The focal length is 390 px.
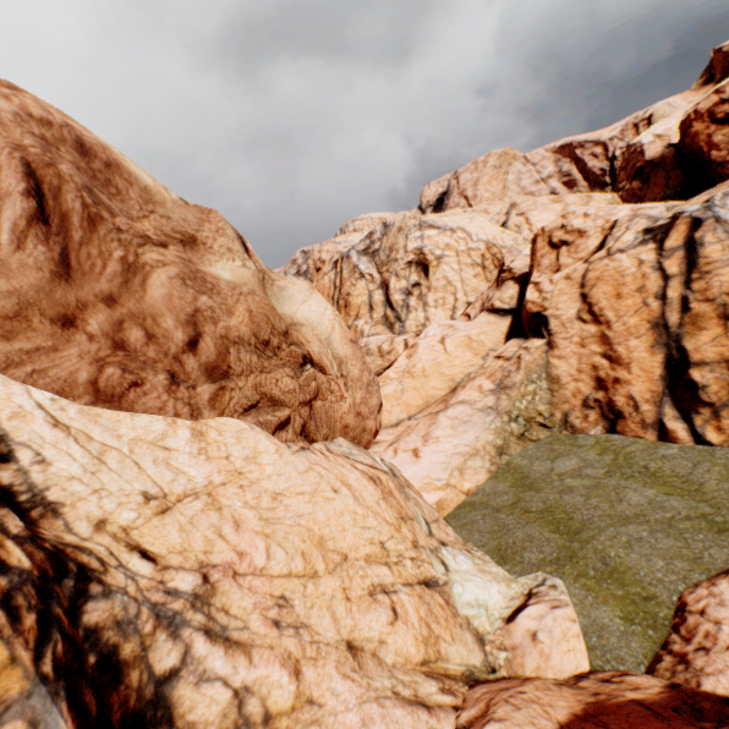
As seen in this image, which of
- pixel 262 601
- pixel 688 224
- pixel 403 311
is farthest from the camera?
pixel 403 311

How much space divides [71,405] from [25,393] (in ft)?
2.22

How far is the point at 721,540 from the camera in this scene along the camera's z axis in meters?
7.87

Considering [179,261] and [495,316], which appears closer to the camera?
[179,261]

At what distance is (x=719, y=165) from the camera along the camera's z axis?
42.5m

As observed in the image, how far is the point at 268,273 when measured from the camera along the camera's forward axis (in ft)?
47.7

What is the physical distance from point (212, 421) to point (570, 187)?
266 feet

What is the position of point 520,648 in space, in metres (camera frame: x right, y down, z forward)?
(2.76, 5.02, 6.97)

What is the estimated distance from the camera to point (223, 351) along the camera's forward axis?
9.67 m

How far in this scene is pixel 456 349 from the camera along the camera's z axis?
19677 mm

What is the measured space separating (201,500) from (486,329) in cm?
1673

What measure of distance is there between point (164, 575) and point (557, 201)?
5209cm

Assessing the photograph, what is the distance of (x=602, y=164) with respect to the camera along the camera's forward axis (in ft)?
213

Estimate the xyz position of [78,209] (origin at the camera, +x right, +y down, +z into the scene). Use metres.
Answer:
(-5.68, -3.09, 7.81)

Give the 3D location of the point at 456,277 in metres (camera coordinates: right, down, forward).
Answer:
(7.50, -7.09, 31.45)

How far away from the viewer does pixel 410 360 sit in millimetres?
20007

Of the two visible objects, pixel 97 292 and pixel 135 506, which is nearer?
pixel 135 506

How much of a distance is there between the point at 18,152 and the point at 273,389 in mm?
7039

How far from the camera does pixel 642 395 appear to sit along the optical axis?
12923mm

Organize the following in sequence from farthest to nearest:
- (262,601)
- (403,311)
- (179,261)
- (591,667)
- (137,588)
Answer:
(403,311) > (179,261) > (591,667) > (262,601) > (137,588)

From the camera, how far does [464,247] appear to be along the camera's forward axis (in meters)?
31.7

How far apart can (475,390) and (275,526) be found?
10.8 metres

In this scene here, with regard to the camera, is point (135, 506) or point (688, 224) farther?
point (688, 224)
